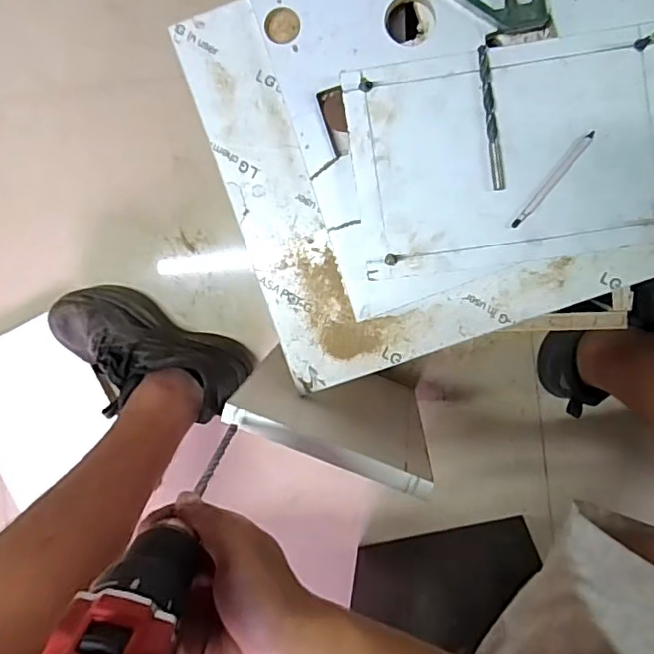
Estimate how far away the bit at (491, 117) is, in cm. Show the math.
Edge pixels: (481, 45), (499, 190)
True span ≈ 13.8 cm
Span in pixels = sqrt((499 - 481)^2 + (190 - 45)^2) = 146 px
Focal length ≈ 550 px
Depth = focal length * true span / span in pixels = 550 * 13.8 / 146 = 52.0 cm
